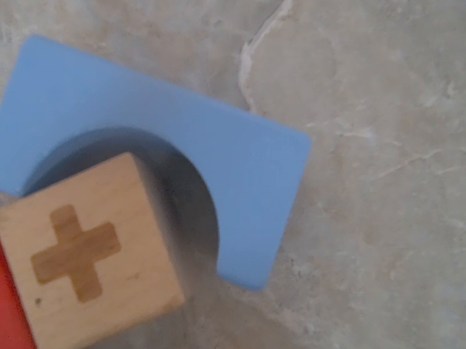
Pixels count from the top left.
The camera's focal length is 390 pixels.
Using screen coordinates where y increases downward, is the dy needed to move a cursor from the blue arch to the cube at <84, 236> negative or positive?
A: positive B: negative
A: positive

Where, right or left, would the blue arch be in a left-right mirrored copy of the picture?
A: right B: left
A: right

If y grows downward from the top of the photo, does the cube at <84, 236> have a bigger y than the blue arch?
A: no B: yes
B: yes

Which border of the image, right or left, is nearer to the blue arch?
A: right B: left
B: left

